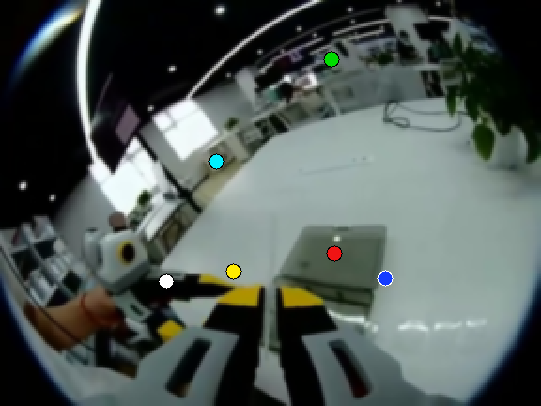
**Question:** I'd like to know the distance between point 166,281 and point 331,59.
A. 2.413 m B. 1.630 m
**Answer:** A

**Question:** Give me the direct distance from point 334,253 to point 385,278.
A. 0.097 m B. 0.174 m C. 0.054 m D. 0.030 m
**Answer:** A

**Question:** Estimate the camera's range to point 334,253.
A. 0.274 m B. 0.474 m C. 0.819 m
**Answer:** A

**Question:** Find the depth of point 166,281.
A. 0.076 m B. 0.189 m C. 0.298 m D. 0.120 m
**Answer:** B

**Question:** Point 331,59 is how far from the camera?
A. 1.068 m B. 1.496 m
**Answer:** B

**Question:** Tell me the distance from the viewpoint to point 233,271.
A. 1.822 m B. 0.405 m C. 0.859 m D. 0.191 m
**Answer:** B

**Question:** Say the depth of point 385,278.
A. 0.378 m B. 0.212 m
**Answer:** B

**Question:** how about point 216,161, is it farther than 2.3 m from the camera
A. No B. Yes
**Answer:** B

